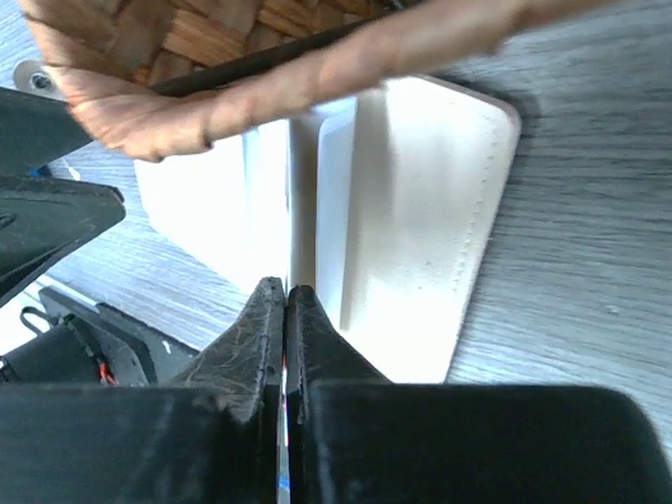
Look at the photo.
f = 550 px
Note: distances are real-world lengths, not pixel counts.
| line length pixel 315,322 to pixel 494,250 | 51 mm |
| line length pixel 143,253 to pixel 364,367 | 231 mm |
| line length pixel 285,234 to pixel 222,358 | 81 mm |
| depth of pixel 222,358 | 93 mm |
| depth of pixel 285,234 | 170 mm |
| depth at pixel 494,250 | 136 mm |
| closer: pixel 315,322 or pixel 143,253 | Pixel 315,322 |
